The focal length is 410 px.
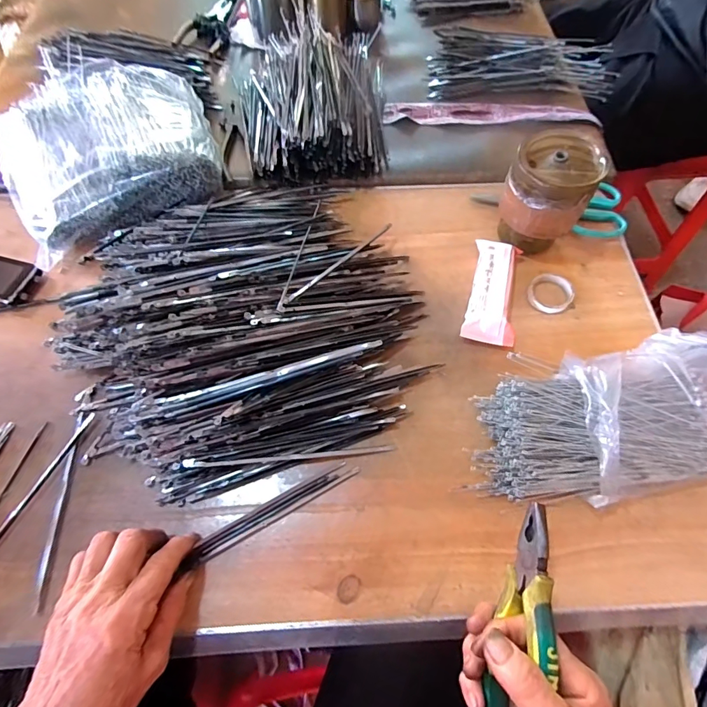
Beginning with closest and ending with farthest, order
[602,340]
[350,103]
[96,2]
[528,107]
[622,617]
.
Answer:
[622,617]
[602,340]
[350,103]
[528,107]
[96,2]

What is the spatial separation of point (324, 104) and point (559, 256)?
32.9 cm

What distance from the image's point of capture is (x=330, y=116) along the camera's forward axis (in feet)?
1.56

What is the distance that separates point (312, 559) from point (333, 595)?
31 mm

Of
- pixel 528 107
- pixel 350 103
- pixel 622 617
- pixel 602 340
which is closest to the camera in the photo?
pixel 622 617

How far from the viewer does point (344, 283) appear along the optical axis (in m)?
0.41

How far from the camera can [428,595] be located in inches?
13.05

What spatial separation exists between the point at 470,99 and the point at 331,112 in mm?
234

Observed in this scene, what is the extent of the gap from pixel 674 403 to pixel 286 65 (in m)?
0.59

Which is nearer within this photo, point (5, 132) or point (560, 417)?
point (560, 417)

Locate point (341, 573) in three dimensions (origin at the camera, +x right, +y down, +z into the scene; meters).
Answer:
(-0.009, 0.178, 0.340)

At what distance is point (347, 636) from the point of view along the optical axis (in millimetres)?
324

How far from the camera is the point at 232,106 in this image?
1.868ft

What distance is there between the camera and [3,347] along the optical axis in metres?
0.42

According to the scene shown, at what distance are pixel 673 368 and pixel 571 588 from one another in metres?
0.21

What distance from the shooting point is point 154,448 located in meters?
0.35

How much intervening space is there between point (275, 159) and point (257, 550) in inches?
16.60

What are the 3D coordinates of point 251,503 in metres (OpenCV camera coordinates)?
(-0.089, 0.132, 0.369)

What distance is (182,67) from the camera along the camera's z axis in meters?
0.57

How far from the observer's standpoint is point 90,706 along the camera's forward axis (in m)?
0.25

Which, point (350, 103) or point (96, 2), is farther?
point (96, 2)

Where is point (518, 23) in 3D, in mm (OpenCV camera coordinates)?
(281, -558, 684)
